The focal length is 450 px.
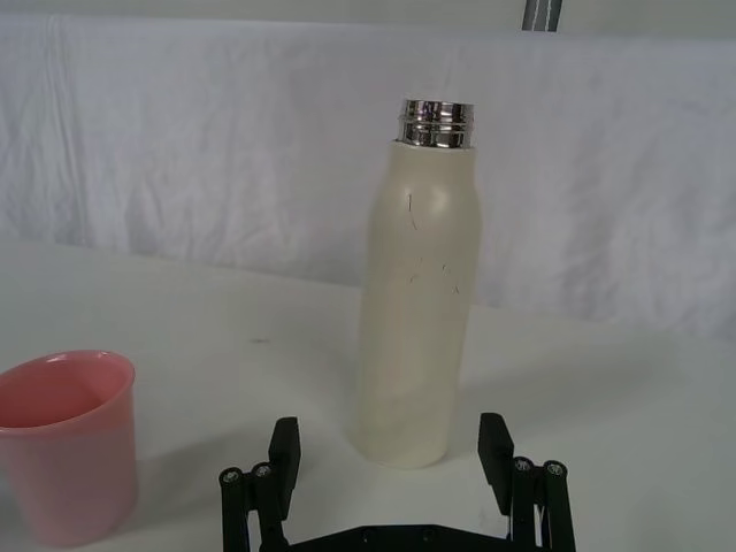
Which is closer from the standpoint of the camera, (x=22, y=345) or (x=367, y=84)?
(x=22, y=345)

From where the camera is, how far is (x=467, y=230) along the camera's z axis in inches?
9.86

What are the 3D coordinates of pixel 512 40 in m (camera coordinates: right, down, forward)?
(0.157, -0.270, 0.499)

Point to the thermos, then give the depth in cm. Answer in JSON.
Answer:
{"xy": [416, 311], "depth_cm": 26.1}

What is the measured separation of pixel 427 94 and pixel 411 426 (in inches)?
15.67

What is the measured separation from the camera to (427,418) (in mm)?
290

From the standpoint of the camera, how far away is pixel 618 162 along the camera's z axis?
525 mm

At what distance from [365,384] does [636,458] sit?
204 mm

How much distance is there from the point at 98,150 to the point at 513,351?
0.627 m

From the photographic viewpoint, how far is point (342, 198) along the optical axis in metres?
0.599

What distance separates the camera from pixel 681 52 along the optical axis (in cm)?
47.3

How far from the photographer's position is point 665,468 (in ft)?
1.030

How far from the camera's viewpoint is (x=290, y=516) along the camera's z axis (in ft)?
0.846

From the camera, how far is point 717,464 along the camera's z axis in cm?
32.1

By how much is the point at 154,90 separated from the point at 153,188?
0.437ft

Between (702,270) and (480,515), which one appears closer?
(480,515)

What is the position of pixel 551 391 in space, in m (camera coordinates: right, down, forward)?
(0.157, 0.095, 0.394)

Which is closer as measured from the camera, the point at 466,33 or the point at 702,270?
the point at 466,33
